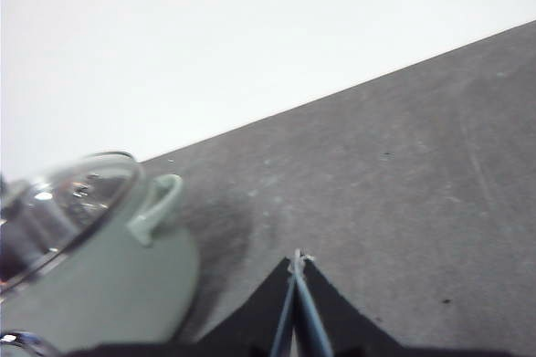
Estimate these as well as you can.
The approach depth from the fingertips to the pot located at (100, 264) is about 147mm.
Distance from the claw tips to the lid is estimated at 406mm.
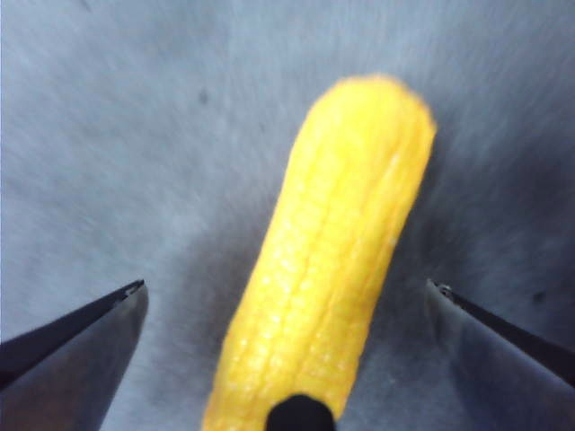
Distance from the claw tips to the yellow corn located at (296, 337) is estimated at 28mm.
